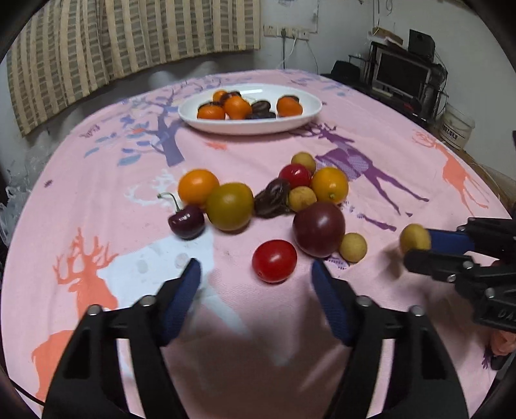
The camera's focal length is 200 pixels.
<question>For a robot that picked up the red tomato @ 273,260, which way would it carry it to reach the cherry, left or right in the frame?</question>
<answer>left</answer>
<question>In terms of the image's left and right, which way does the red tomato @ 273,260 go to reach the yellow-brown fruit @ 414,238?</question>
<answer>right</answer>
<question>Is the red tomato @ 273,260 at a smaller or larger distance from the camera than the white oval plate @ 251,130? Say closer or farther.</question>
<answer>closer</answer>
<question>Which direction on screen, down or up, brings the dark plum to the white oval plate @ 251,130?</question>
<answer>up</answer>
<question>The white oval plate @ 251,130 remains still. In the picture, must the yellow-brown fruit @ 414,238 travel down or up to get to it?</question>
<answer>up</answer>
